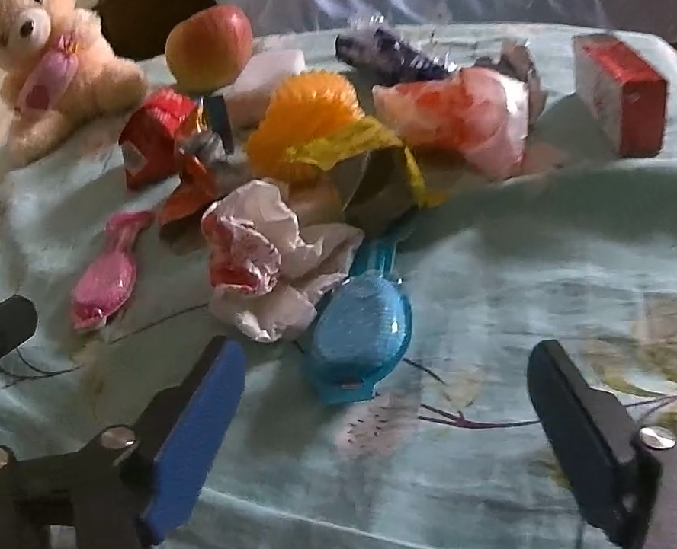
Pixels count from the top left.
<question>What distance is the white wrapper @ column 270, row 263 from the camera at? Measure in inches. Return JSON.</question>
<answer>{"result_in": 7.3}</answer>
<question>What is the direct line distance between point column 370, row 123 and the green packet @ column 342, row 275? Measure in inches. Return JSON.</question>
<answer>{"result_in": null}</answer>
